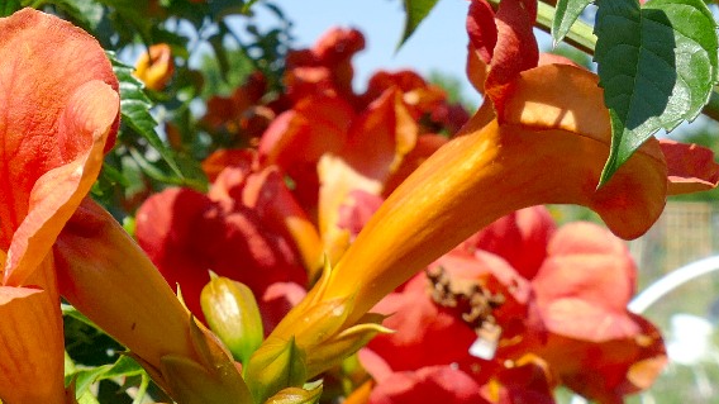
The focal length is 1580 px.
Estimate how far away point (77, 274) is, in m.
0.21
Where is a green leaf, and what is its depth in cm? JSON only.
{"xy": [653, 65], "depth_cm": 20.5}
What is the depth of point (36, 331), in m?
0.21
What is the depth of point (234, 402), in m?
0.23
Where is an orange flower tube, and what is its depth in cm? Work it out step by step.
Position in the image: (475, 189)
Opposite edges: (252, 376), (598, 88)
Span in the image = sqrt((598 - 252)**2 + (376 - 88)**2) = 450 px
Actual span ~ 6.7 cm
Depth = focal length * actual span / span in the image = 1580 * 6.7 / 450 = 23.5 cm
